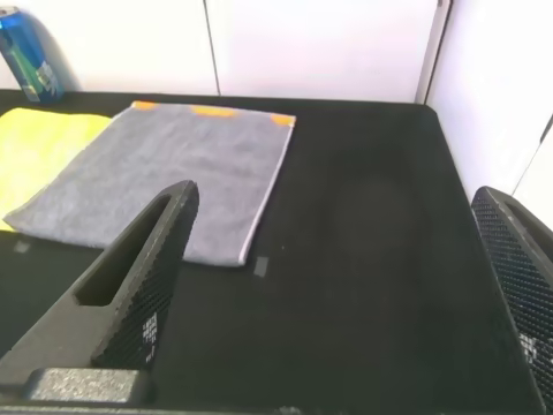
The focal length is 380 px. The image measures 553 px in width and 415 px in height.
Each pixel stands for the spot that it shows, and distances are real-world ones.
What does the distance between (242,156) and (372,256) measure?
10.83 inches

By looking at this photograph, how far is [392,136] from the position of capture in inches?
26.05

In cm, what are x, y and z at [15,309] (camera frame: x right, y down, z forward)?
(-29.7, 11.7, 44.6)

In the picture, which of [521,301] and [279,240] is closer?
[521,301]

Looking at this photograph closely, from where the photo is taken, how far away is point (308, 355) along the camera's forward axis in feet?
1.251

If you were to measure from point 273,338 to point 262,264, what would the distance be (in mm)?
99

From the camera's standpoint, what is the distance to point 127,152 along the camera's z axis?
647 millimetres

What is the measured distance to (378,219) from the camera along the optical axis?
1.687 feet

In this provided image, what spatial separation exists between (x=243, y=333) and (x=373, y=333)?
0.458ft

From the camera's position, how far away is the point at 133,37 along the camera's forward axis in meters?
0.733

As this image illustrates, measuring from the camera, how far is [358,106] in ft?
2.432

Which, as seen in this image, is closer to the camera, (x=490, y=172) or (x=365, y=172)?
(x=490, y=172)

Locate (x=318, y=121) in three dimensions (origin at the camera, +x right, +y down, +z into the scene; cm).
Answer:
(8.0, -16.2, 70.4)

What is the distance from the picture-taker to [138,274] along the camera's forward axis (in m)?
0.086

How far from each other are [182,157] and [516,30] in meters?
0.499

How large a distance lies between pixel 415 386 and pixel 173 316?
0.871 ft

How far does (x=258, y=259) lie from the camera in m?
0.475

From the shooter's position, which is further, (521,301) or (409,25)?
(409,25)

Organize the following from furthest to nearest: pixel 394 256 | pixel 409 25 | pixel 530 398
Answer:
pixel 409 25 > pixel 394 256 > pixel 530 398

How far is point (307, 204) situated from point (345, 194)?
0.202 ft

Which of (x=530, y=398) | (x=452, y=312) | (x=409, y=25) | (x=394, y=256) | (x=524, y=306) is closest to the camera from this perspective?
(x=524, y=306)

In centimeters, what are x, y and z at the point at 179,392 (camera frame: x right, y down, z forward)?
(-9.4, 17.9, 36.6)

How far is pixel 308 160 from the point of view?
616mm
